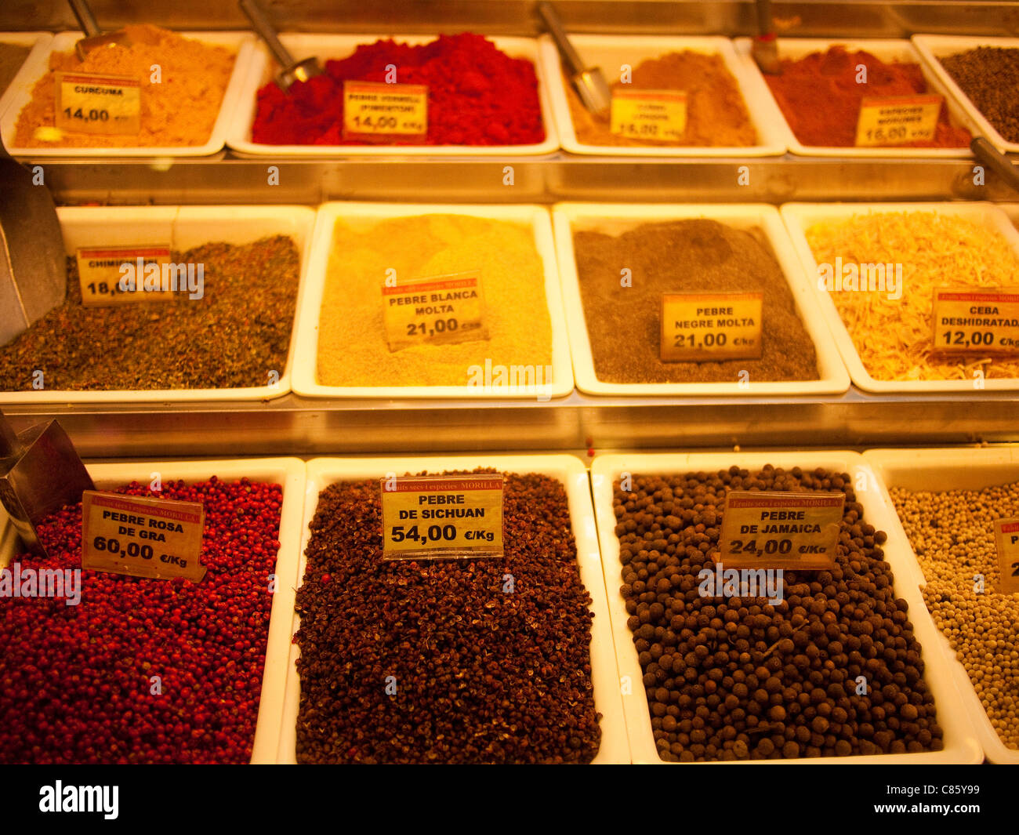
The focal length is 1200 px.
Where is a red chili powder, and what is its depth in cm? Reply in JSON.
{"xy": [449, 80], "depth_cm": 79.8}
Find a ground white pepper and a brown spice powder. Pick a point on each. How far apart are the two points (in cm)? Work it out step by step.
Ground white pepper: pixel (424, 259), depth ≈ 71.8 cm
Brown spice powder: pixel (683, 272), depth ≈ 72.6 cm
Difference across the image ≈ 15.7 cm
Depth difference = 72.6 - 71.8 = 0.8 cm
Straight-line distance = √(difference across the image² + depth difference²) = √(15.7² + 0.8²) = 15.7 cm
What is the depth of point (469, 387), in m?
0.651
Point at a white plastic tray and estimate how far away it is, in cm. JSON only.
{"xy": [893, 555], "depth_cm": 62.1}
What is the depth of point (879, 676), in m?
0.575
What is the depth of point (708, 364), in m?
0.679
